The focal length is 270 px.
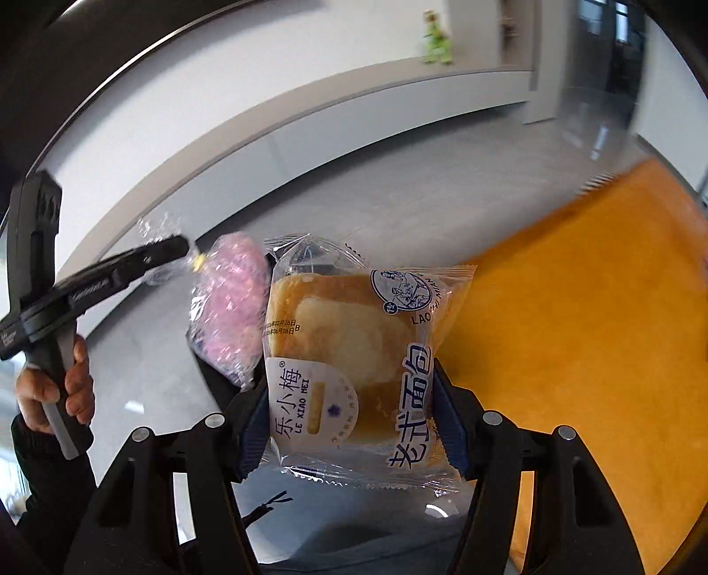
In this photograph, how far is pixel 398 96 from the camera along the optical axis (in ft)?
2.269

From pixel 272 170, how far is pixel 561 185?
1.092m

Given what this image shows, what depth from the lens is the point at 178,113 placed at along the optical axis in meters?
0.607

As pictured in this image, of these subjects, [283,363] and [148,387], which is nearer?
[283,363]

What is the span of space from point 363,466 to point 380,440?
0.045 feet

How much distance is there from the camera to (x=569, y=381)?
0.142m

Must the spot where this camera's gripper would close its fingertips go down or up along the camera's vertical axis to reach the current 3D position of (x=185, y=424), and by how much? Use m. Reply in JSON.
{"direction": "down", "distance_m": 0.343}

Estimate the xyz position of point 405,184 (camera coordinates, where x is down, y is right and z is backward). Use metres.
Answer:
(-0.409, 0.188, -0.906)

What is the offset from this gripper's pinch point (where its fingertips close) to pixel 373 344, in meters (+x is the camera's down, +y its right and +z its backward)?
(-0.021, 0.006, 0.037)

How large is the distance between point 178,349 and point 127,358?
336 mm

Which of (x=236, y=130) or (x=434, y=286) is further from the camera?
(x=236, y=130)

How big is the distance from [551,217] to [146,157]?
1.102 metres

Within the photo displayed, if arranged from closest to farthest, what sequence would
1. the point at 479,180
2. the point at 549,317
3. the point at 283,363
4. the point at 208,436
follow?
1. the point at 208,436
2. the point at 283,363
3. the point at 549,317
4. the point at 479,180

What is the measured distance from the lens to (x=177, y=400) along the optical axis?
0.682 m

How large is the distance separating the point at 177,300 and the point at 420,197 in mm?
960

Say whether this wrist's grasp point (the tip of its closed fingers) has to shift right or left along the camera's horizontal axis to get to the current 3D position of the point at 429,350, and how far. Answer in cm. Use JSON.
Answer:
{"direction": "right", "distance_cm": 2.7}

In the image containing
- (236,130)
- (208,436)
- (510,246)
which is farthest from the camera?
(236,130)

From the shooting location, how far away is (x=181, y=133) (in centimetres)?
67.2

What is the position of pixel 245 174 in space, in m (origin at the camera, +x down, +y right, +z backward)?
(-0.363, -0.314, -0.697)

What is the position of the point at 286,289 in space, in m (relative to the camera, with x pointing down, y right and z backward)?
(-0.003, -0.024, -0.099)

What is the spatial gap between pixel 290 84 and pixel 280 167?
1.218ft

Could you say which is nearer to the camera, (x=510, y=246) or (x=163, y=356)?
(x=510, y=246)

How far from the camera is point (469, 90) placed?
75.0cm

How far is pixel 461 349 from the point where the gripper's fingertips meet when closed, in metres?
0.083

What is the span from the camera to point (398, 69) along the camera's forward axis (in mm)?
718

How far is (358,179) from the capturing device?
0.961 meters

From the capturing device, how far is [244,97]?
697mm
